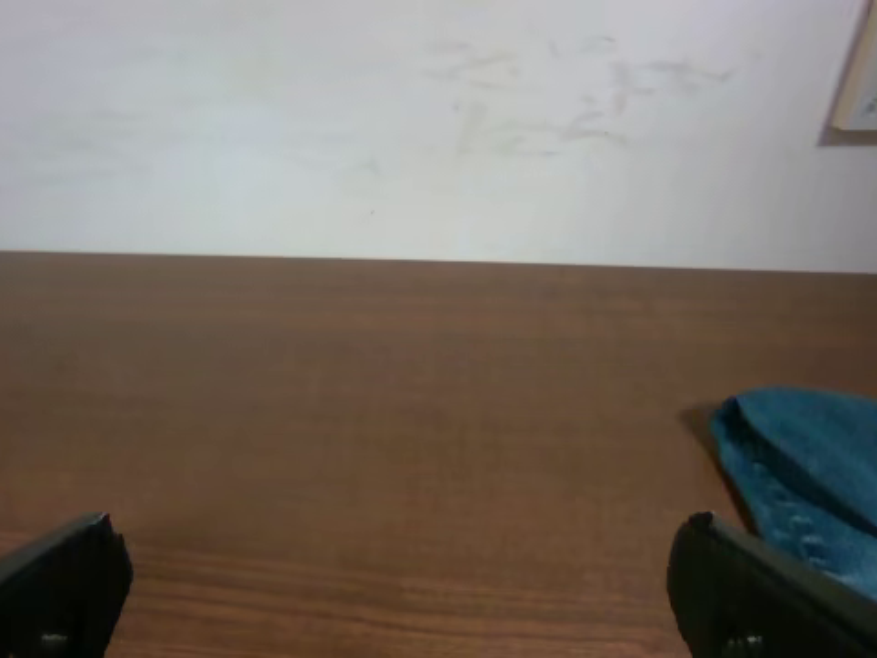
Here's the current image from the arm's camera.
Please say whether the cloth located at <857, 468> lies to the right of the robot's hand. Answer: Yes
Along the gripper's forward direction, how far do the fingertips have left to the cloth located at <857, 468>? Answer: 7.3 in
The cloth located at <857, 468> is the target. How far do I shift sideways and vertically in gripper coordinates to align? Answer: Right by 9.7 in; down by 5.0 in
